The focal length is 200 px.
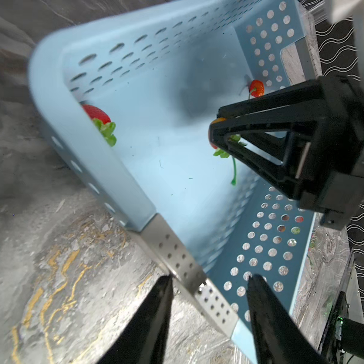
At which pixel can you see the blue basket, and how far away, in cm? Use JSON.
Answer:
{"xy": [90, 158], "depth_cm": 8.5}

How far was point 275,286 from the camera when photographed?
177mm

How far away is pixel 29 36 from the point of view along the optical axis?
136 mm

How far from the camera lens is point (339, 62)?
0.557 m

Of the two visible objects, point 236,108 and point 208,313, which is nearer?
point 208,313

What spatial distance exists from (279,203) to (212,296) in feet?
0.515

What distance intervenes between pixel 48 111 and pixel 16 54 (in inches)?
3.46

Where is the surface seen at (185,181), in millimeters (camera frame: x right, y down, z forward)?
(5, -1, 204)

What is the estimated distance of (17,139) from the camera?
13.1 cm

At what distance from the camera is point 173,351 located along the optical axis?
0.186m

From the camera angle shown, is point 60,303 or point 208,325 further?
point 208,325

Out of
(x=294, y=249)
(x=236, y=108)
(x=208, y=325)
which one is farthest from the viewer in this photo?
(x=208, y=325)

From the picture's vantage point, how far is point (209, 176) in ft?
0.736

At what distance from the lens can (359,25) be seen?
99 millimetres

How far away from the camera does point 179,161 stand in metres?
0.200

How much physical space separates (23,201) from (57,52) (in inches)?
3.50

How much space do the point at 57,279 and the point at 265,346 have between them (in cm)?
12.4

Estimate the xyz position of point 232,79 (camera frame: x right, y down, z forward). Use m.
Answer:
(0.067, -0.125, 0.253)
